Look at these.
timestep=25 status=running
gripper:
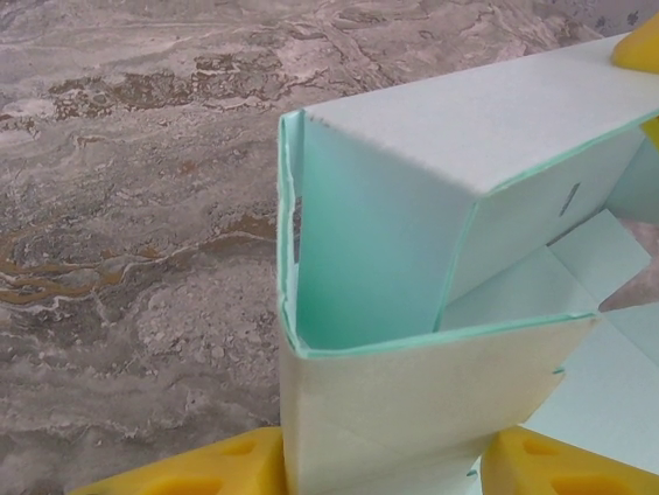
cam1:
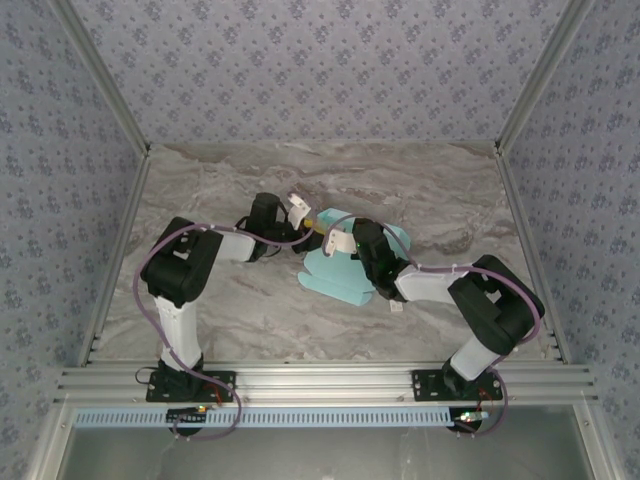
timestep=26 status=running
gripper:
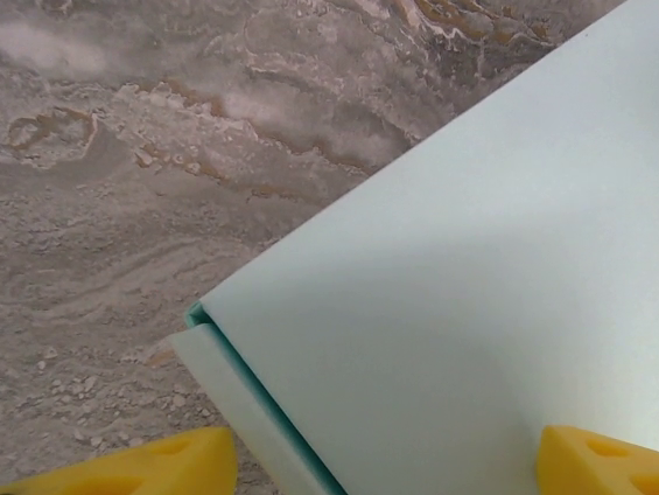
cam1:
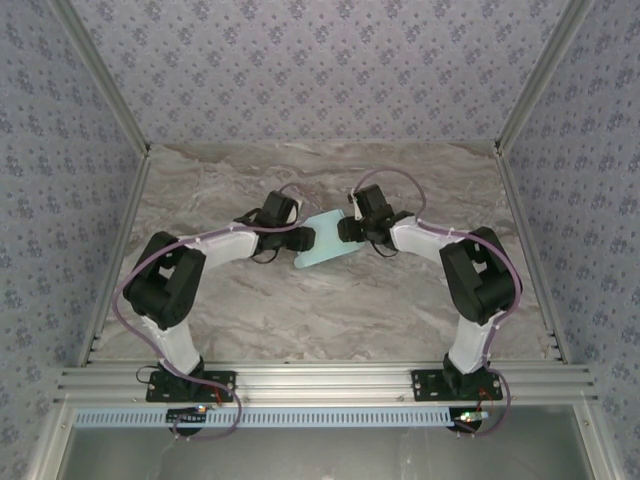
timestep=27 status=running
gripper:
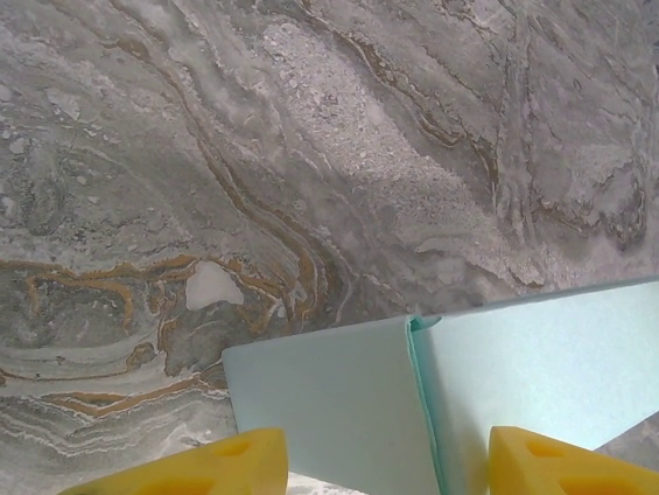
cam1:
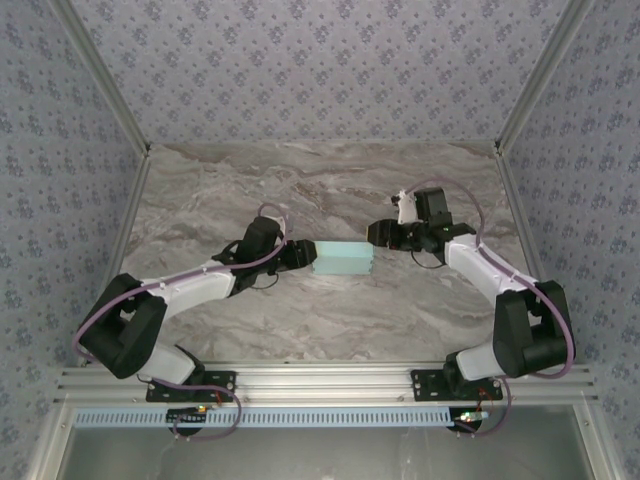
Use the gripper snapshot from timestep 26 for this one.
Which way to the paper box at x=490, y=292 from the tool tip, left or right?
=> right
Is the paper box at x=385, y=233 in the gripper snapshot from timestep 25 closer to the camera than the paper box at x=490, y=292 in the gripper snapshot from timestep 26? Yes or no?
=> yes
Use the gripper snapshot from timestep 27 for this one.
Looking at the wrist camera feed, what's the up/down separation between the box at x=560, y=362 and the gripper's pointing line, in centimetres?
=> up: 0.1 cm
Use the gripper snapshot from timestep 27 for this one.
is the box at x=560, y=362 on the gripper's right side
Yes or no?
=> yes
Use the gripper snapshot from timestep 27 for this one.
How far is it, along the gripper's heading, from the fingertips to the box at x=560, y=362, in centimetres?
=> 3.0 cm
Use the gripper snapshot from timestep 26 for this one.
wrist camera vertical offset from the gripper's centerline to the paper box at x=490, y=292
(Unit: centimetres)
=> up: 2.7 cm
